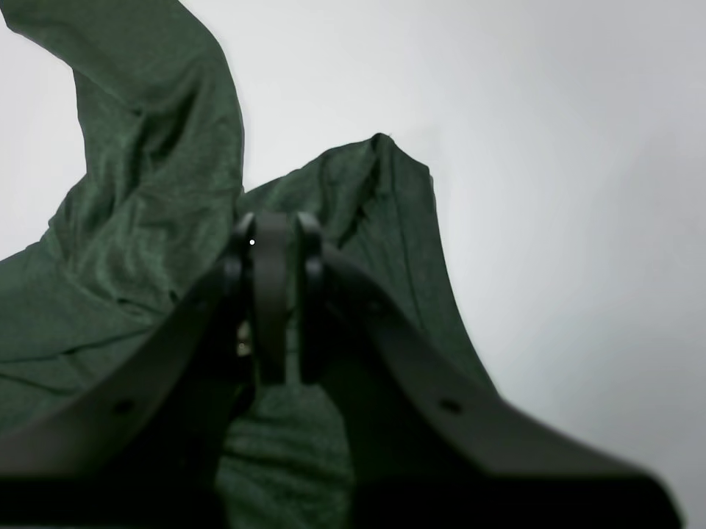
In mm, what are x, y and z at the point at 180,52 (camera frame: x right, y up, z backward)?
(-131, 161, -292)

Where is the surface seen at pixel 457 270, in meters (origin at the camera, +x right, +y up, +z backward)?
(0.053, -0.003, -0.218)

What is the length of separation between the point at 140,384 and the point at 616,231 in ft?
0.705

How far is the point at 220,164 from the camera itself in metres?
0.262

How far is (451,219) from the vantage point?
224 mm

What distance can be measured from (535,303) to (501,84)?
12.0cm

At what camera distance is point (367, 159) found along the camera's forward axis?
232mm

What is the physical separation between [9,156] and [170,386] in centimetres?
40.0

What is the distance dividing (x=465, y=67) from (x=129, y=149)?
23.0cm

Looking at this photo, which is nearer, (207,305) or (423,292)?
(207,305)

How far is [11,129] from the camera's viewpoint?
0.331m

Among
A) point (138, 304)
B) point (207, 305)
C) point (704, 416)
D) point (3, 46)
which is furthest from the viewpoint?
point (3, 46)

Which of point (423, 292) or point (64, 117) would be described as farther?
point (64, 117)

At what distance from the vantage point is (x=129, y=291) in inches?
9.87

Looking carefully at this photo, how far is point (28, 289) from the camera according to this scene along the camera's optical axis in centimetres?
27.6

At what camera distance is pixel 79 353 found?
0.846 ft

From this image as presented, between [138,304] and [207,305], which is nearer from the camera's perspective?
[207,305]

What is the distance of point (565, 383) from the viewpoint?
197 mm

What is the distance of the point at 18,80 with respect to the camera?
34.1 cm

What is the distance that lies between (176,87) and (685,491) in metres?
0.362

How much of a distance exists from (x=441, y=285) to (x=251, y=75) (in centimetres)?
19.2

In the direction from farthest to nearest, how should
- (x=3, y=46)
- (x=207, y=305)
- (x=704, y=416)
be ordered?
(x=3, y=46) > (x=704, y=416) > (x=207, y=305)

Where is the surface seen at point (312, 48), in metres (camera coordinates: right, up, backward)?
(-0.028, 0.143, -0.265)
